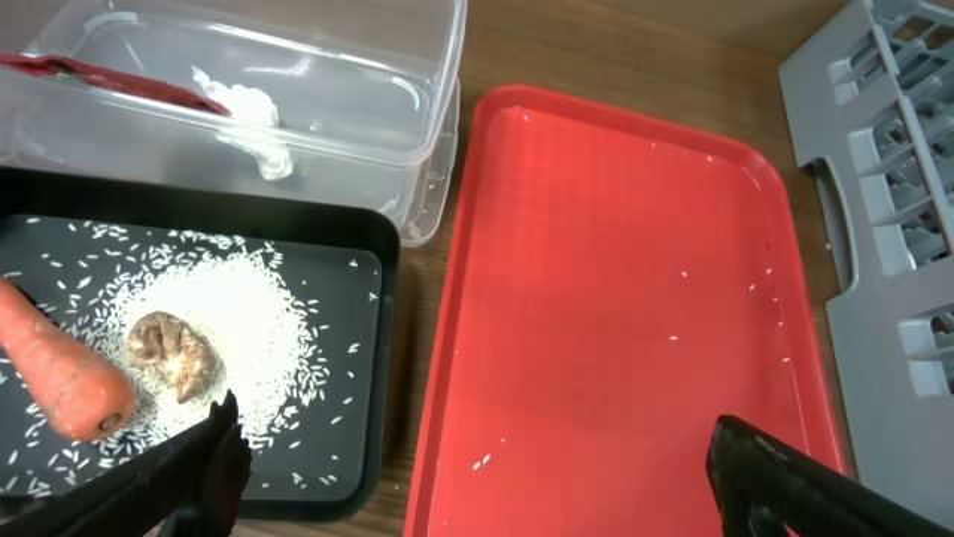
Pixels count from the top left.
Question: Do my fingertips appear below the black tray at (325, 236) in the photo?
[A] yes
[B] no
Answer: [A]

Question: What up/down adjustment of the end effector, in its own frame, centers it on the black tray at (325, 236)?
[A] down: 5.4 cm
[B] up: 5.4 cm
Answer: [A]

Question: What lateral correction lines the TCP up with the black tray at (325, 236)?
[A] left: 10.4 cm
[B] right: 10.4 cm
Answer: [A]

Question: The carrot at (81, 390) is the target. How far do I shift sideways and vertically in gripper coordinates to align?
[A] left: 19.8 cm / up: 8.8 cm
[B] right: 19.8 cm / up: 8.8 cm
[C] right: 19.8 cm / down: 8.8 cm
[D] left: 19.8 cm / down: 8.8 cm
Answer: [D]

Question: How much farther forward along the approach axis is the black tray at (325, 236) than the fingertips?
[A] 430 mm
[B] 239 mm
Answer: [B]

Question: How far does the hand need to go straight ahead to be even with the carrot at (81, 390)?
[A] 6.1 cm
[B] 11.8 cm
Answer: [B]

